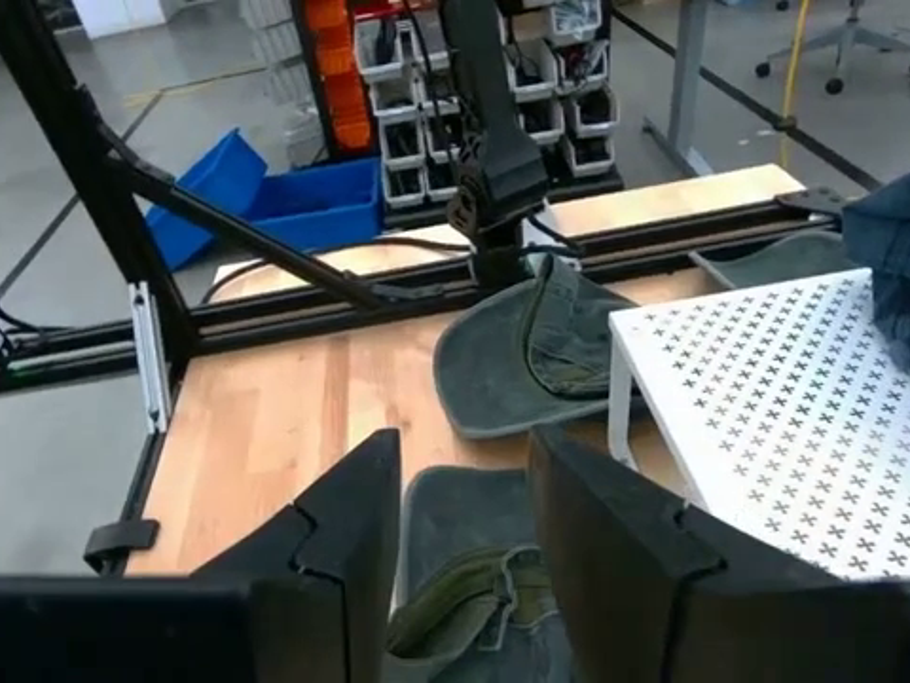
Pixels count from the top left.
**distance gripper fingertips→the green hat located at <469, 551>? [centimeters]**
~34.5 centimeters

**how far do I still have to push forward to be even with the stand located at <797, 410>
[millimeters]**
~200 millimeters

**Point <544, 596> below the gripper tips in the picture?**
yes

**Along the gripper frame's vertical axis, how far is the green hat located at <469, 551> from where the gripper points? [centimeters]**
down by 23.0 centimeters

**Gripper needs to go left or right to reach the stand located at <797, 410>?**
right

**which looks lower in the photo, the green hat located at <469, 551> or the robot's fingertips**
the green hat located at <469, 551>

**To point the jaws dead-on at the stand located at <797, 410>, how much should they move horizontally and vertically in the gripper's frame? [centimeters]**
right by 20.3 centimeters, then down by 9.3 centimeters

